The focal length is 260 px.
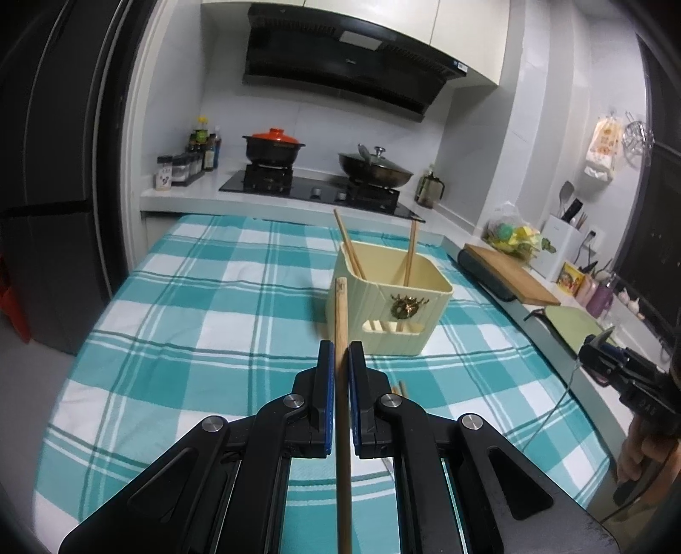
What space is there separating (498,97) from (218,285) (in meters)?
1.273

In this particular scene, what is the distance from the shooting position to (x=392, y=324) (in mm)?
364

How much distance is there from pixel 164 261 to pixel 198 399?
1.106ft

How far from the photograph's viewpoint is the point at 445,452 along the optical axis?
0.064 m

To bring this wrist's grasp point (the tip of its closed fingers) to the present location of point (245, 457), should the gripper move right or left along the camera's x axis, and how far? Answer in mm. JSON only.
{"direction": "left", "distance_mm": 24}

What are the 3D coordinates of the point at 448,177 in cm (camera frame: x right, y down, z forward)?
(56.3, -53.3, 118.2)

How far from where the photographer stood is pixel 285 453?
6.3 centimetres

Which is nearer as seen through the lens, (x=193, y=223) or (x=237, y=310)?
(x=237, y=310)

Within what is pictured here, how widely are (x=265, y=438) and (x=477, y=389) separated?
401mm

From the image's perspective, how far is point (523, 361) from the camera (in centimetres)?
43.2

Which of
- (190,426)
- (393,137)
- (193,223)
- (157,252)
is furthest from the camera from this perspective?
(393,137)

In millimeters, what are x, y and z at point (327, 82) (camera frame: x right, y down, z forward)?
(-48, -876, 912)

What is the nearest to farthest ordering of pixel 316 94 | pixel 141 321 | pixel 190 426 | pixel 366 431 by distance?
pixel 366 431, pixel 190 426, pixel 141 321, pixel 316 94

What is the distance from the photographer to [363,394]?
85mm

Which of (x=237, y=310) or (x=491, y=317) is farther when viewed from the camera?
(x=491, y=317)

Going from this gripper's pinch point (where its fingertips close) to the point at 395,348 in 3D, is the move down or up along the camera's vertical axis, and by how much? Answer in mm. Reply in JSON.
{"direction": "down", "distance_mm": 65}

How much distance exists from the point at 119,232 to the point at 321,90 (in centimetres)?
100.9

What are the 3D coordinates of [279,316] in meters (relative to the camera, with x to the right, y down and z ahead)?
(-0.093, 0.054, 0.407)

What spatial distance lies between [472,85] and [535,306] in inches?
43.75

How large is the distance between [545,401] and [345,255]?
1.499 ft

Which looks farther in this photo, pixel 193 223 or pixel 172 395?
pixel 193 223

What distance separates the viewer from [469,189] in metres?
1.036

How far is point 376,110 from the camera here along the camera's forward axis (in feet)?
3.611

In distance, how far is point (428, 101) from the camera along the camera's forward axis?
3.209ft

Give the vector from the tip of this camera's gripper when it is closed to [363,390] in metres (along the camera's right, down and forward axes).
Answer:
(0.009, 0.003, -0.043)

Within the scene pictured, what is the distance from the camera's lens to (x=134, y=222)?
1.948ft

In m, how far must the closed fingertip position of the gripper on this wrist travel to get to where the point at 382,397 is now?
0.052
